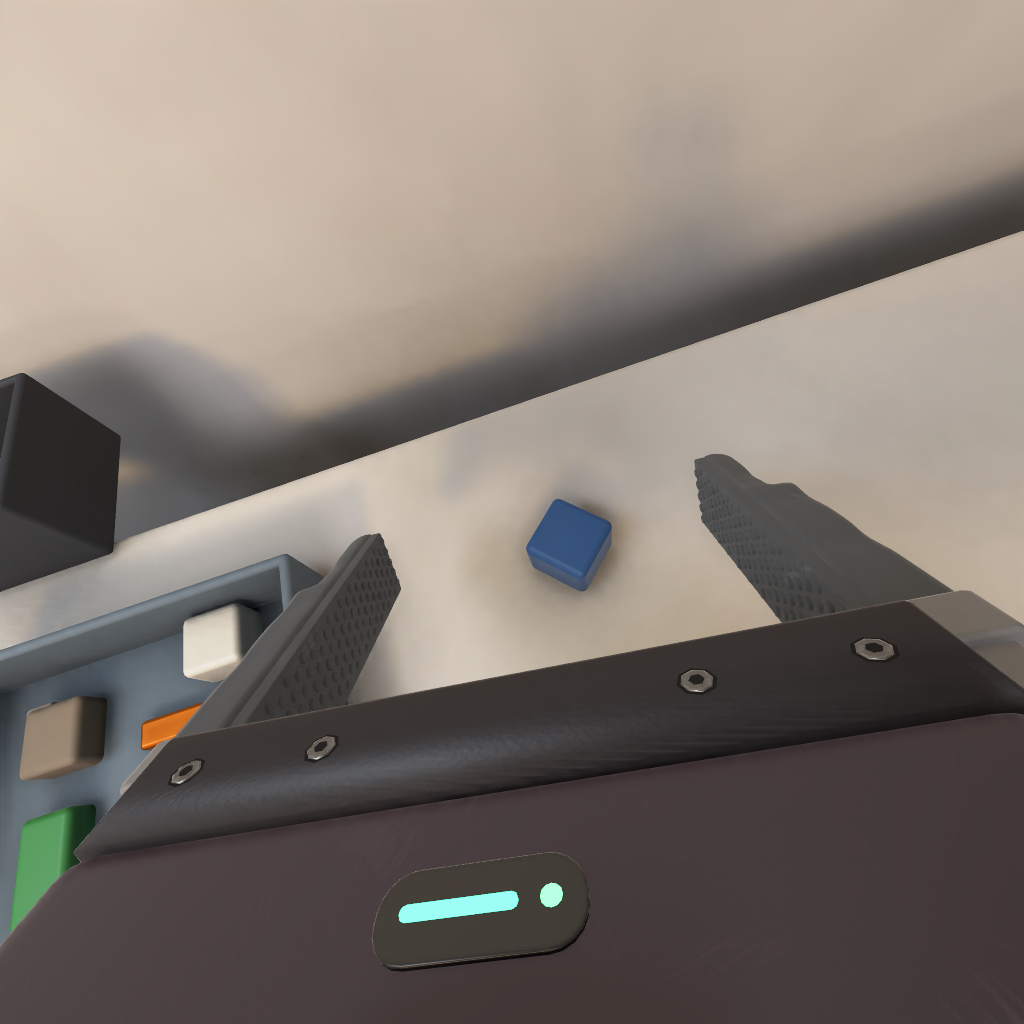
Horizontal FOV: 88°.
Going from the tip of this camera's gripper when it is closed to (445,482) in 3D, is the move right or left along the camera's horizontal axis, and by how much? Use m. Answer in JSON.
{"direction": "left", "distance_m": 0.043}

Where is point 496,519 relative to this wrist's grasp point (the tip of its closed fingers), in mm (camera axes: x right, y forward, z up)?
(-17, 65, 2)

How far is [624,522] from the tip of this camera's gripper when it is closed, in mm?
68

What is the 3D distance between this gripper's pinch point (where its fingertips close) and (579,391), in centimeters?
11.5

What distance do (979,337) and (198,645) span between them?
0.381 metres

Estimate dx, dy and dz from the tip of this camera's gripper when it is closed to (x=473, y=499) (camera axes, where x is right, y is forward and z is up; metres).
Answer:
(-0.028, 0.072, 0.012)

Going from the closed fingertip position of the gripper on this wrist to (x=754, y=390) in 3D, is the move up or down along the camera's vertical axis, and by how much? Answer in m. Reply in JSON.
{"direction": "up", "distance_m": 0.065}

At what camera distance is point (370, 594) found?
0.167 meters

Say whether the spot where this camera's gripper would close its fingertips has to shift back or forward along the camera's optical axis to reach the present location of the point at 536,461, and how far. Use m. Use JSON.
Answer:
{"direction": "forward", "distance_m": 0.075}

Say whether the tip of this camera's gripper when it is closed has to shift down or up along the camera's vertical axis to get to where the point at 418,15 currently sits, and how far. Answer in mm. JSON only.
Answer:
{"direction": "up", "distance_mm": 233}

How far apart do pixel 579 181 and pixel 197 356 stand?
281 millimetres

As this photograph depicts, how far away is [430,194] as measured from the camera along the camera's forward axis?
1.023 feet

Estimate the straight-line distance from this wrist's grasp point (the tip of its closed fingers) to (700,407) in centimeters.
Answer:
12.4

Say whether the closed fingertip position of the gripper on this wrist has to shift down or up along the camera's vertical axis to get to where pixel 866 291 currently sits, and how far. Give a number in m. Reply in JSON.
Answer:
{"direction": "up", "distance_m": 0.119}

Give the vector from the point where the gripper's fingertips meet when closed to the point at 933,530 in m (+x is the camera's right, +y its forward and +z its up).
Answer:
(0.164, 0.031, -0.002)

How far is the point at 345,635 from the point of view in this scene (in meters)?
0.147

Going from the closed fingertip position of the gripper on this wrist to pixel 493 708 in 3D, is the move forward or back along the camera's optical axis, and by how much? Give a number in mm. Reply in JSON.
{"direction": "back", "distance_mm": 116}

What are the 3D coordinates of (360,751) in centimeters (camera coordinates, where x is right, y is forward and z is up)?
(-2.0, 6.9, -3.1)

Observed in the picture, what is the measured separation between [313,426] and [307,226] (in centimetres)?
18.2

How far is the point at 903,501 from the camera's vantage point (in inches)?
8.78
